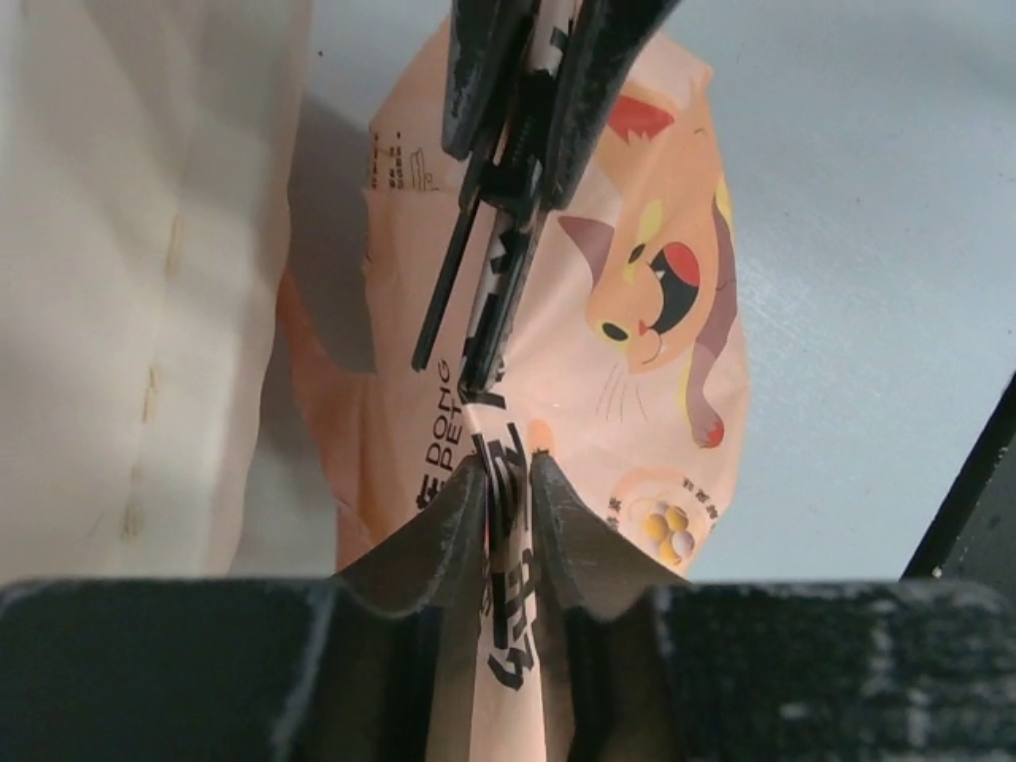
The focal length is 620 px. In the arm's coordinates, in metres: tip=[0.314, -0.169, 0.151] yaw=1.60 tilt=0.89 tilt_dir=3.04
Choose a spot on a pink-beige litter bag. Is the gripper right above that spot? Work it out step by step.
Pink-beige litter bag: at (626, 380)
Where the gripper would land: (505, 459)
Error right in the picture ≈ 0.040 m
Error up in the picture ≈ 0.019 m
Picture right, in the arm's axes = (cos(yaw), sin(yaw)) = (cos(1.60), sin(1.60)) = (-0.029, 1.000)
Picture up, in the arm's axes = (-sin(yaw), cos(yaw)) = (-1.000, -0.029)
Move = error right × picture right + error up × picture up = 0.040 × (-0.029, 1.000) + 0.019 × (-1.000, -0.029) = (-0.020, 0.039) m
Target = tip + move = (0.314, -0.169) + (-0.020, 0.039) = (0.294, -0.130) m
Length of the move = √((-0.020)² + 0.039²) = 0.044 m
Lined up (within 0.02 m)? 0.044 ≥ 0.02, so no
